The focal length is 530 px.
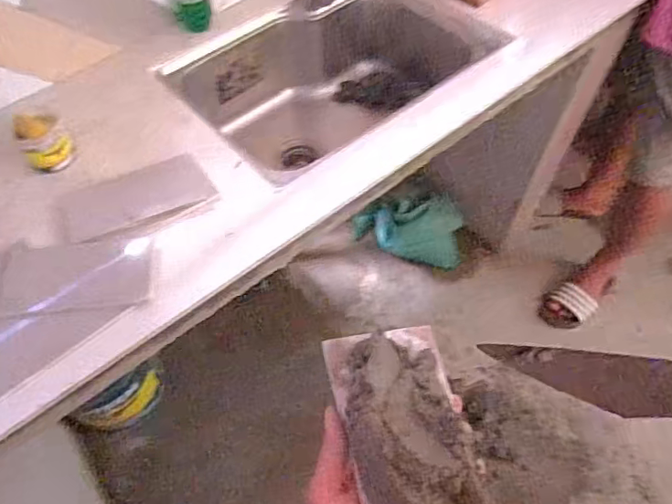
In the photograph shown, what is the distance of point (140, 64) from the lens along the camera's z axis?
3.220ft

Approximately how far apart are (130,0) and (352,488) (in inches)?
34.80

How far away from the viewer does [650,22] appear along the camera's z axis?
1.224 m

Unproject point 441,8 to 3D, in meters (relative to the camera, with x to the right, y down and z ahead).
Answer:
(0.206, -0.489, 1.102)

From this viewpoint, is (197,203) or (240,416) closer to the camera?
(197,203)

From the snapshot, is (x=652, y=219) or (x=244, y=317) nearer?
(x=652, y=219)

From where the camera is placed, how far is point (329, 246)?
174.3 centimetres

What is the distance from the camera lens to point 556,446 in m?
1.415

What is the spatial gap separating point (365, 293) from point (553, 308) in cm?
55.1

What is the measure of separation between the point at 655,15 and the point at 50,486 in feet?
6.156

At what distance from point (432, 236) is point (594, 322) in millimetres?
511

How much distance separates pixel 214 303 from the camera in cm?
75.9

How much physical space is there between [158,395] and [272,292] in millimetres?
511

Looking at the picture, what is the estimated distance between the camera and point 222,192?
78.1cm

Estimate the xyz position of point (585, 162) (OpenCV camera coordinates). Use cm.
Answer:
(74.2, -27.0, 168.5)

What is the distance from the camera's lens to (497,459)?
4.457ft

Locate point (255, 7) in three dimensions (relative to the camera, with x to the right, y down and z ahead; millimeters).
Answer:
(-170, -506, 1094)

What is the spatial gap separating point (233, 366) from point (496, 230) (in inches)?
35.60

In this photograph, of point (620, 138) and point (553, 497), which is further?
point (620, 138)

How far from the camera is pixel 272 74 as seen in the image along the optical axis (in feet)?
3.719

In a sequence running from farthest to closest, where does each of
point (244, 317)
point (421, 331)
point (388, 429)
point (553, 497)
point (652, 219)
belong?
1. point (244, 317)
2. point (652, 219)
3. point (553, 497)
4. point (421, 331)
5. point (388, 429)

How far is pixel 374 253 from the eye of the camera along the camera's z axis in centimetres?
173.2

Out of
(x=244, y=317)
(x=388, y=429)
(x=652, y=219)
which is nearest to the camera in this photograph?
(x=388, y=429)
